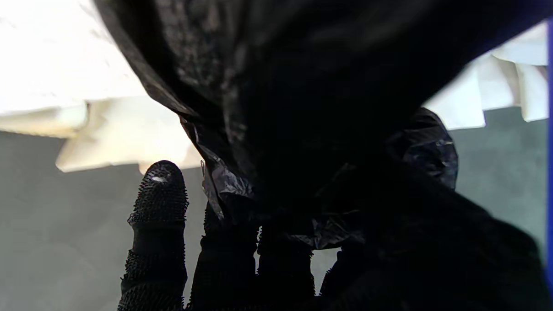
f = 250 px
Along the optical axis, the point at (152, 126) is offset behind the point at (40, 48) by 24.9 cm.
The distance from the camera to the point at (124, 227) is 40.0 cm.
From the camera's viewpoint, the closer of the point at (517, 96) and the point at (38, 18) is the point at (38, 18).
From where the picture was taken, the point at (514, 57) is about 62.1 cm away.
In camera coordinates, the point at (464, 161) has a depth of 58.1 cm.
